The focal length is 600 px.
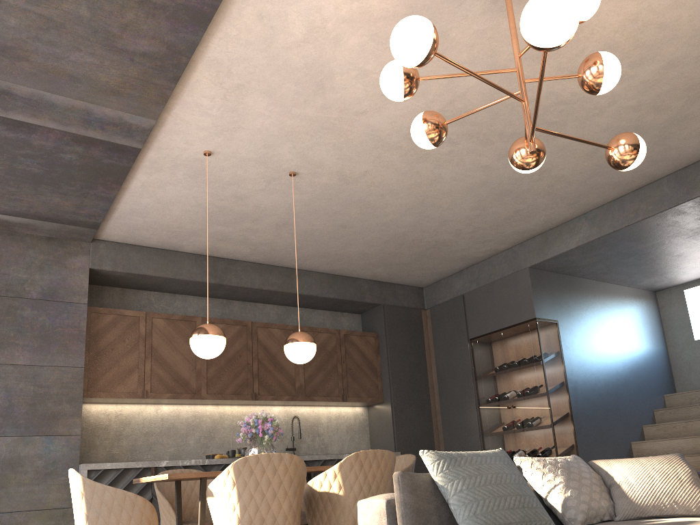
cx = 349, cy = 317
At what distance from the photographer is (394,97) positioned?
9.41 feet

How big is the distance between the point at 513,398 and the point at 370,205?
2.67 metres

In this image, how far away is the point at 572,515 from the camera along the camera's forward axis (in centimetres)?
297

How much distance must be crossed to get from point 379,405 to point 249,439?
3.41 meters

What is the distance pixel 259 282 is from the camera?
6.62 m

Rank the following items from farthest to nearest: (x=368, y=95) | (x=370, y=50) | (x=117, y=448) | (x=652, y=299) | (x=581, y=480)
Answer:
(x=652, y=299) > (x=117, y=448) > (x=368, y=95) > (x=370, y=50) > (x=581, y=480)

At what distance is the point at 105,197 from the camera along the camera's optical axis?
488 centimetres

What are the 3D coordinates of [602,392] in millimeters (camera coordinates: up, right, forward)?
(-821, 2770, 6620)

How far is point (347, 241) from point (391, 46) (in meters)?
3.90

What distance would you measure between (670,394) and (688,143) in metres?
3.53

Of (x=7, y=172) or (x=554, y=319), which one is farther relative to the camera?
(x=554, y=319)

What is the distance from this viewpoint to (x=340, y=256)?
6.63 m

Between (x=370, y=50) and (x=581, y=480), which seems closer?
(x=581, y=480)

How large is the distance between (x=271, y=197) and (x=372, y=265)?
2074mm

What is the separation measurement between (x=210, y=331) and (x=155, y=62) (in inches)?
64.4

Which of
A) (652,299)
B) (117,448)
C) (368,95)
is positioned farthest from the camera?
(652,299)

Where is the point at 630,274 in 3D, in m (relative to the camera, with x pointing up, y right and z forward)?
(0.50, 3.24, 6.97)

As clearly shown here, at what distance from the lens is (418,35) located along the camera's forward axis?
7.49 ft

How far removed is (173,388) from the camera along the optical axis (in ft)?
19.5

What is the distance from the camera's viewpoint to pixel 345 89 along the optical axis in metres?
3.83

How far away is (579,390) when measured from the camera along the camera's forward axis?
6.41 meters

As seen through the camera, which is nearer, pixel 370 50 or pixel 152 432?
pixel 370 50

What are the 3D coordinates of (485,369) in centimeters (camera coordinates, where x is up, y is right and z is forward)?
(-59, 154, 690)
